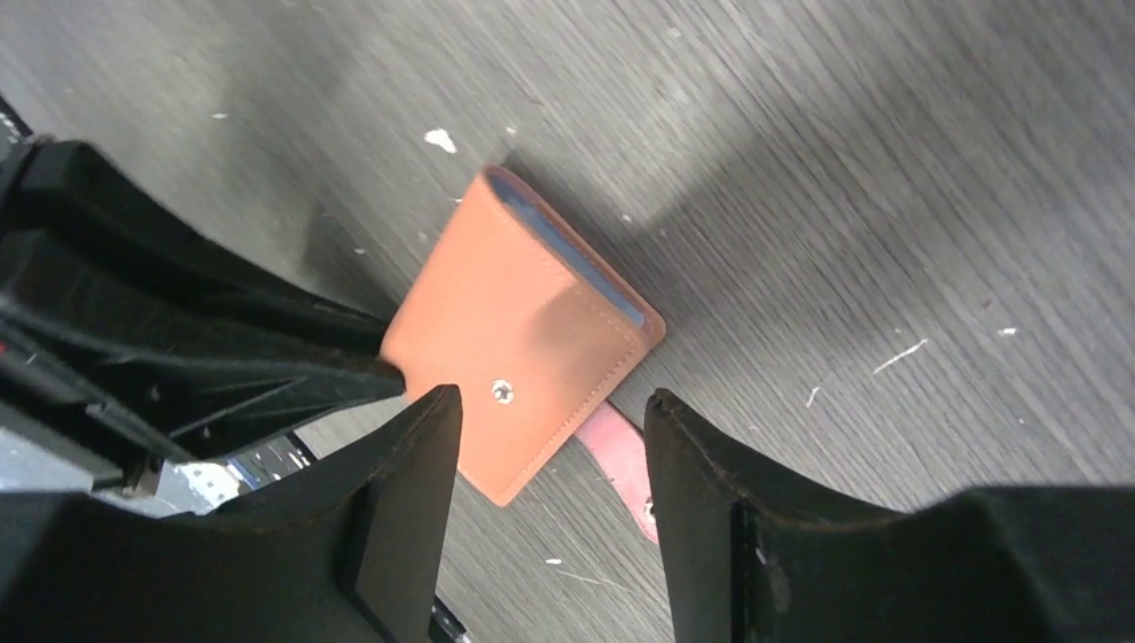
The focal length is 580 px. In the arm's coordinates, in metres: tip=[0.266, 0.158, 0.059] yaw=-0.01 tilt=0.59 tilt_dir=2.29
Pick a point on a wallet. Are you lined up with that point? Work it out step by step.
Wallet: pixel (522, 324)
Going straight down, the gripper lands at: (581, 360)
Error right in the image ≈ -0.020 m
Error up in the image ≈ 0.007 m
Image right, in the arm's axes = (cos(yaw), sin(yaw)) = (cos(-0.01), sin(-0.01)) = (1.000, -0.010)
Image up, in the arm's axes = (-sin(yaw), cos(yaw)) = (0.010, 1.000)
Move = error right · image right + error up · image up = -0.020 · (1.000, -0.010) + 0.007 · (0.010, 1.000) = (-0.020, 0.007) m
Target = tip + move = (0.266, 0.158) + (-0.020, 0.007) = (0.246, 0.165) m
Length of the move = √((-0.020)² + 0.007²) = 0.021 m
Lined up (within 0.02 m)? 0.021 ≥ 0.02, so no
